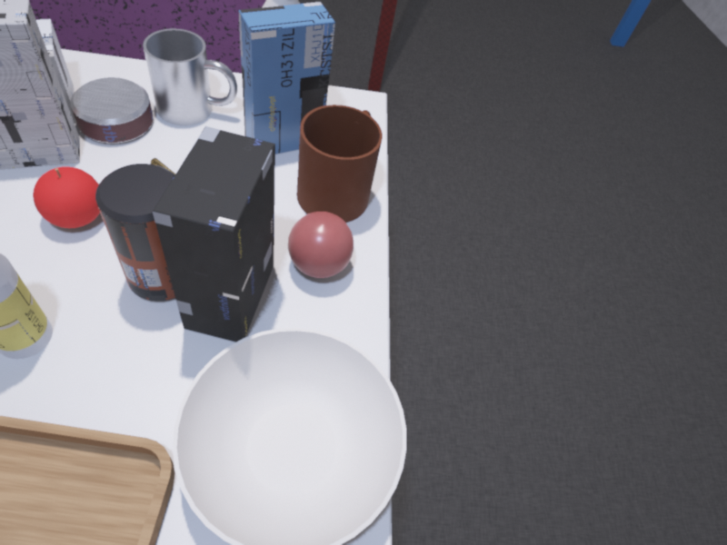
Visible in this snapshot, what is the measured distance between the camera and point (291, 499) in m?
0.416

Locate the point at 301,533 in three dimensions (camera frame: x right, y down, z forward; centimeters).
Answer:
(-4.5, 19.1, 38.6)

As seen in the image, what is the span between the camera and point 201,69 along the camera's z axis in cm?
61.0

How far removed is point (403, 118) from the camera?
2.107m

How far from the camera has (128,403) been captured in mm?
446

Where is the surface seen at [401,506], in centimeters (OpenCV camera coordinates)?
(8.9, 55.5, 125.3)

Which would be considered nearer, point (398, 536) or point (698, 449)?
point (398, 536)

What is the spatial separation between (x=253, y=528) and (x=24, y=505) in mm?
170

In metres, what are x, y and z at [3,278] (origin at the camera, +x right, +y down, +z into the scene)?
(-0.265, 0.004, 0.388)

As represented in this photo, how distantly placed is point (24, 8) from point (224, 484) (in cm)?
45.0

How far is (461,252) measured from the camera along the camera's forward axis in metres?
1.740

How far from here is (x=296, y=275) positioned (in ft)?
1.792

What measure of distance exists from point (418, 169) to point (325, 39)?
1425 millimetres

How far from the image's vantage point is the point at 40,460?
40.8cm

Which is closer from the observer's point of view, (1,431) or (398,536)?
(1,431)

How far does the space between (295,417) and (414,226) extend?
137.2 cm

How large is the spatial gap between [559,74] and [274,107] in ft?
7.411

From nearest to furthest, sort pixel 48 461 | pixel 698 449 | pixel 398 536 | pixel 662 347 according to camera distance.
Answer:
1. pixel 48 461
2. pixel 398 536
3. pixel 698 449
4. pixel 662 347

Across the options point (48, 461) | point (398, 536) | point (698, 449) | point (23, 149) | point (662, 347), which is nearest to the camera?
point (48, 461)

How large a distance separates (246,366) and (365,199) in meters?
0.236

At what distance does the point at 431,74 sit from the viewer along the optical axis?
2316 millimetres

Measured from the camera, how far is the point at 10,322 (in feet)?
1.359

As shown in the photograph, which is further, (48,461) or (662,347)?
(662,347)
